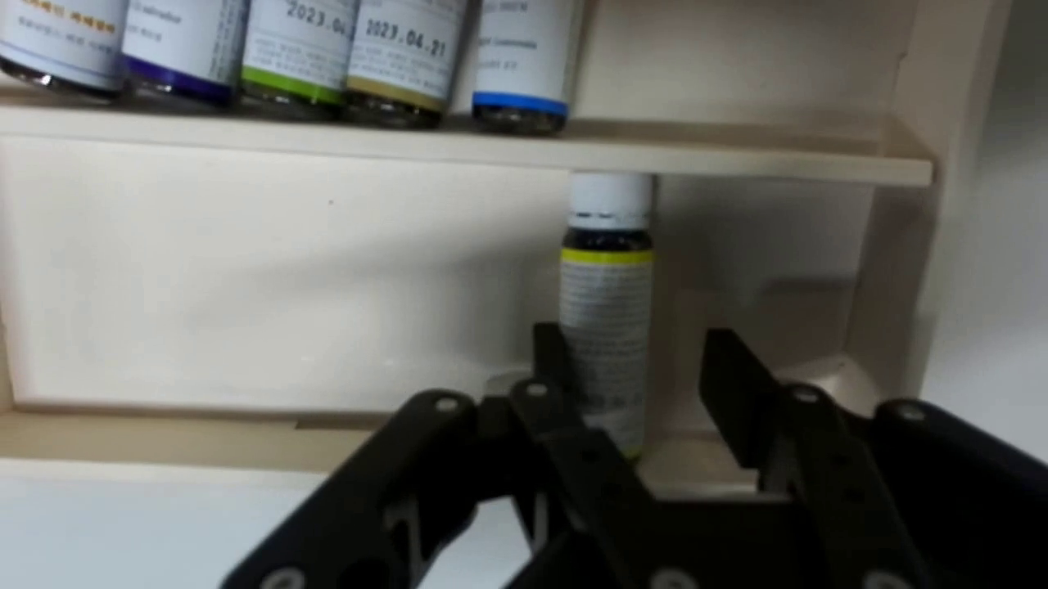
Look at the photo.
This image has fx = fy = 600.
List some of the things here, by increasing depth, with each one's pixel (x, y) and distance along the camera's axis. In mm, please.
1. small labeled glass bottle: [178, 54]; 136 mm
2. small labeled glass bottle: [68, 47]; 136 mm
3. small labeled glass bottle: [404, 58]; 137 mm
4. small labeled glass bottle: [295, 62]; 137 mm
5. small labeled glass bottle: [526, 60]; 137 mm
6. wooden shelf: [741, 151]; 146 mm
7. small labeled glass bottle: [607, 255]; 149 mm
8. wooden shelf: [32, 444]; 163 mm

